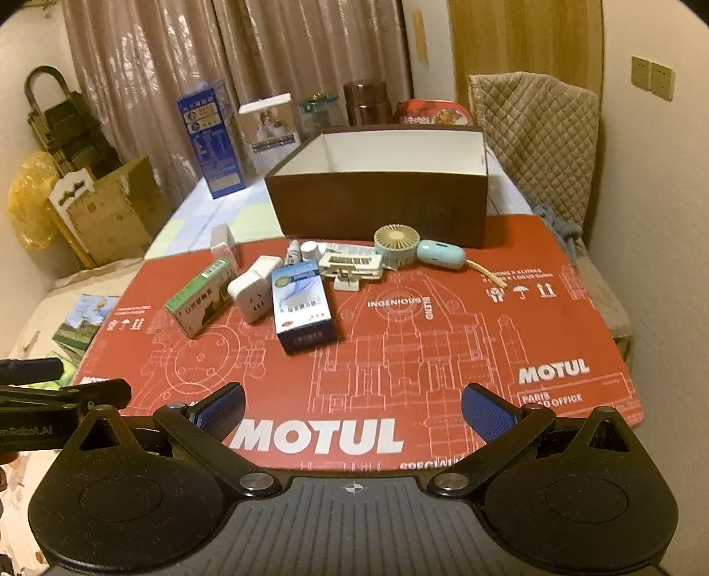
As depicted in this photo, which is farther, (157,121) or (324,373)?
(157,121)

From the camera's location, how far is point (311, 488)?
0.181ft

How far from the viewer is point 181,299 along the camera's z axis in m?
0.403

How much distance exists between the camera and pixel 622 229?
0.747 meters

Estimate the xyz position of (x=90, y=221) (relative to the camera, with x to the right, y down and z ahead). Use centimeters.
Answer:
(-117.9, -38.3, 110.2)

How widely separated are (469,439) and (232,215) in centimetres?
62.9

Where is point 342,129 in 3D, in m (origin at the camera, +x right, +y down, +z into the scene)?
(-0.024, -0.373, 0.627)

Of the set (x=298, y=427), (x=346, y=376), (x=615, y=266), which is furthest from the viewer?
(x=615, y=266)

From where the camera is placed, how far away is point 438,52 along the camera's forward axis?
77.3cm

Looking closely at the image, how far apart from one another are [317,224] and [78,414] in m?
0.457

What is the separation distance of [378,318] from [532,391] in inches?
7.90

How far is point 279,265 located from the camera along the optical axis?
1.593 ft

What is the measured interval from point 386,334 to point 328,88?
4.994 ft

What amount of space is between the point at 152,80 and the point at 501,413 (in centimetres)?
208.3

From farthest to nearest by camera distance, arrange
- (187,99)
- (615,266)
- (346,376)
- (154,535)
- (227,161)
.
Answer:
(615,266) → (227,161) → (187,99) → (346,376) → (154,535)

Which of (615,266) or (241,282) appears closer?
(241,282)

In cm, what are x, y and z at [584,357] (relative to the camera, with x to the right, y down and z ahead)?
(26.0, 5.7, 30.6)

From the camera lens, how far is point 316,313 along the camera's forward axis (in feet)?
1.212

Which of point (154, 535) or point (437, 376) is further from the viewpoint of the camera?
point (437, 376)

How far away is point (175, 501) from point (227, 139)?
30.97 inches

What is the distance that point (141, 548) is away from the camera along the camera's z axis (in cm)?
3.3

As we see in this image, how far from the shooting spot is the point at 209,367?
1.271ft

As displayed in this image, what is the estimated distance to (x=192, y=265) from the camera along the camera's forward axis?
1.860ft
